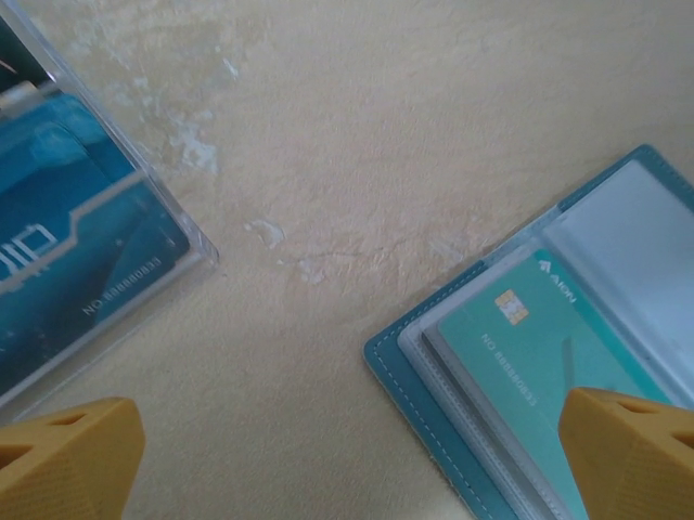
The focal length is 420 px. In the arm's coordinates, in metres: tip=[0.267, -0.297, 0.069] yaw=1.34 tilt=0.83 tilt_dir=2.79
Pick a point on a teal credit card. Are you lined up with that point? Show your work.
Teal credit card: pixel (531, 340)
Spot straight below the gripper: (325, 413)
Gap right in the image ≈ 0.068 m
Gap up in the image ≈ 0.023 m
Image right, in the arm's axes = (cos(yaw), sin(yaw)) = (cos(1.34), sin(1.34)) = (0.229, 0.973)
Image up, in the arm's axes = (-sin(yaw), cos(yaw)) = (-0.973, 0.229)
Move = gap right · image right + gap up · image up = 0.068 · (0.229, 0.973) + 0.023 · (-0.973, 0.229) = (-0.007, 0.071) m
Goal = tip + move = (0.267, -0.297) + (-0.007, 0.071) = (0.260, -0.226) m
Length of the move = √((-0.007)² + 0.071²) = 0.071 m
Lined up (within 0.02 m)? 0.071 ≥ 0.02, so no
